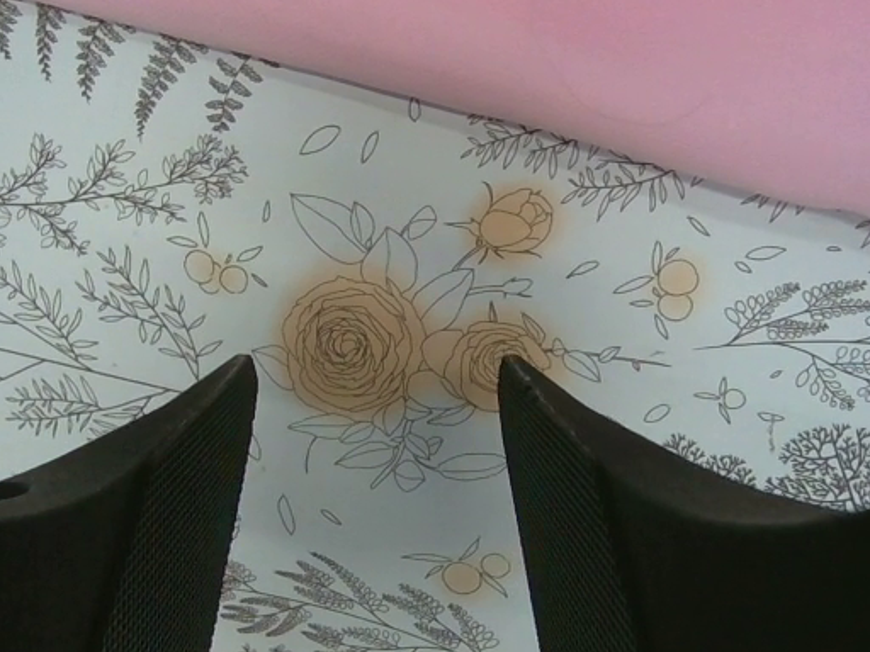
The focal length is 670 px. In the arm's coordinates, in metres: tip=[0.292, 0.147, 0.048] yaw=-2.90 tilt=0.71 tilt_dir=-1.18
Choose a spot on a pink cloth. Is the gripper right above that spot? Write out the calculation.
Pink cloth: pixel (714, 24)
Spot straight below the gripper: (394, 333)
Error right in the image ≈ 0.077 m
Error up in the image ≈ 0.079 m
Image right, in the arm's axes = (cos(yaw), sin(yaw)) = (cos(-2.90), sin(-2.90)) = (-0.971, -0.239)
Image up, in the arm's axes = (-sin(yaw), cos(yaw)) = (0.239, -0.971)
Move = error right · image right + error up · image up = 0.077 · (-0.971, -0.239) + 0.079 · (0.239, -0.971) = (-0.056, -0.095) m
Goal = tip + move = (0.292, 0.147) + (-0.056, -0.095) = (0.236, 0.052) m
Distance to move = √((-0.056)² + (-0.095)²) = 0.110 m
Lined up (within 0.02 m)? 0.110 ≥ 0.02, so no
